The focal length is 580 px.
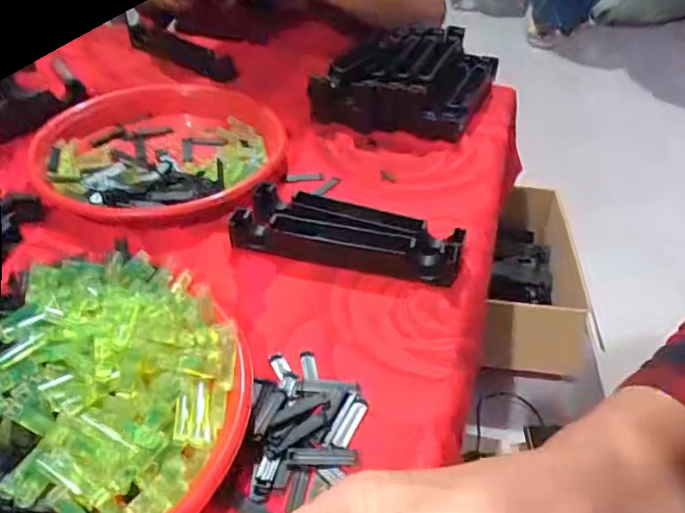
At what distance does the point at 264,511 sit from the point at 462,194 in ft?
1.39

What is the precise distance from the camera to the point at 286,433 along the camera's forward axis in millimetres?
373

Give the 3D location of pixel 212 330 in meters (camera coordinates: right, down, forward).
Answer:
(-0.087, 0.050, 0.393)

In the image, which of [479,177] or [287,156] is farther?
[479,177]

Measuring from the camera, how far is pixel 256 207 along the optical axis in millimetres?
521

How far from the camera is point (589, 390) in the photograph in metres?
1.05

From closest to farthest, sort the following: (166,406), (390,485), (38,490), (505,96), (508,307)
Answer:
(390,485), (38,490), (166,406), (505,96), (508,307)

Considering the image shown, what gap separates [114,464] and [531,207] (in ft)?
3.38

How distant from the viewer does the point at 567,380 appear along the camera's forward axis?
1039 millimetres

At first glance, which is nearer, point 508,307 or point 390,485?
point 390,485

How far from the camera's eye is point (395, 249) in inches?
19.26

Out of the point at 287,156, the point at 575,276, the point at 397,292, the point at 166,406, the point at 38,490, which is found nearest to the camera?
the point at 38,490

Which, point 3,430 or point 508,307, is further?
point 508,307

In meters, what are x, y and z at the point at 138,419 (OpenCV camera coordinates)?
(-0.123, 0.098, 0.351)

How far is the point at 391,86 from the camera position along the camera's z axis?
2.127 ft

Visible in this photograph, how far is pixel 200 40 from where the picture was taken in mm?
856

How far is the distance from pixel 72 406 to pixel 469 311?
0.960ft

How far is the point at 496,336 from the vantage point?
96.0 centimetres

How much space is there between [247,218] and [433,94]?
29.8cm

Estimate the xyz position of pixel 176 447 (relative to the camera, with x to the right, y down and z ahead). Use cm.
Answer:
(-9.8, 11.2, 34.3)

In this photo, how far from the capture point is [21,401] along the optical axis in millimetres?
348

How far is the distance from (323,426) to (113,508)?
0.431 feet

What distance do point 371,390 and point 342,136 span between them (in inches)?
12.87
